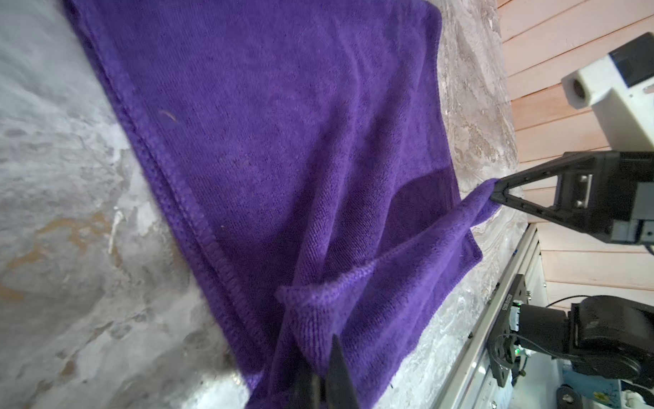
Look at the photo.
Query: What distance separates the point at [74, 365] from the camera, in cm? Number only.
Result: 7.8
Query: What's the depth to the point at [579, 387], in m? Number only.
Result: 0.636
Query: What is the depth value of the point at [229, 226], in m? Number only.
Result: 0.113
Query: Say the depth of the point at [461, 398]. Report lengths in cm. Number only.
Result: 27.0
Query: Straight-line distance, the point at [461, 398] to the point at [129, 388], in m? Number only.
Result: 0.325
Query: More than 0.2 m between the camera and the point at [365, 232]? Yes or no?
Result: no
